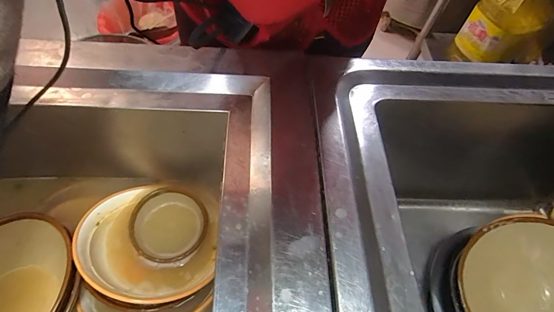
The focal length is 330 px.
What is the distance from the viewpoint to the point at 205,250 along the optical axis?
49.3 centimetres

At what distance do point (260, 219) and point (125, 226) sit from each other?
0.976ft

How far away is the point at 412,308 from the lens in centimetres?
28.2

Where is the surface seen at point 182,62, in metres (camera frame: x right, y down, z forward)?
(-0.125, -0.124, 0.429)

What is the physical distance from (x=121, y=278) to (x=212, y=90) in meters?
0.303

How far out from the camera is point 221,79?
41.4 centimetres

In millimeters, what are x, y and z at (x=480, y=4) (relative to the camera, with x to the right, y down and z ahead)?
(780, -584, 1298)

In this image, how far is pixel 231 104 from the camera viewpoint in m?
0.406

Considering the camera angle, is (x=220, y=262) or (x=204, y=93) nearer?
(x=220, y=262)

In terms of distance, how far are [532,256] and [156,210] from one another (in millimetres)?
605

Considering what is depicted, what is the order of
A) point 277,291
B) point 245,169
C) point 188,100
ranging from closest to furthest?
point 277,291 < point 245,169 < point 188,100

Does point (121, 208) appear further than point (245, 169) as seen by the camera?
Yes

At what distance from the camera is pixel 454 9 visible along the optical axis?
1.572 meters

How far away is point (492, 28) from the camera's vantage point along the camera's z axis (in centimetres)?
127.9

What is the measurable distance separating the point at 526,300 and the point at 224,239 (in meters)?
0.518

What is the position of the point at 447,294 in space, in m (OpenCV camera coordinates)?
(0.266, 0.217, 0.521)

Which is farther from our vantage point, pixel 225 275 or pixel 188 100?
pixel 188 100

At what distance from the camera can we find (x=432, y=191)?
2.341 ft

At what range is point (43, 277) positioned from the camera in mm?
471

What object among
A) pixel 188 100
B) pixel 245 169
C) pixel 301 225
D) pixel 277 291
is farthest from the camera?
pixel 188 100

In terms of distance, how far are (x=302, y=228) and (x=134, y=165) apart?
0.364m

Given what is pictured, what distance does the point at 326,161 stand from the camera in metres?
0.353

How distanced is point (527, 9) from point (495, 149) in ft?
2.824
